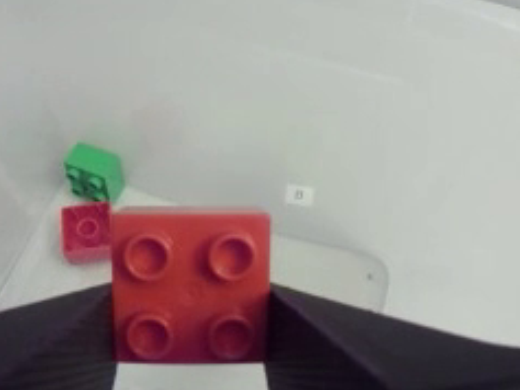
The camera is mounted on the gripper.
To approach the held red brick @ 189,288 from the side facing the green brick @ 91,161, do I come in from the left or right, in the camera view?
left
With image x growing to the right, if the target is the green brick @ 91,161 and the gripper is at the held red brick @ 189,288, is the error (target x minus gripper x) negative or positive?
negative
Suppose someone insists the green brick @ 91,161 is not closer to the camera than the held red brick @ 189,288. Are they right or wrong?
right
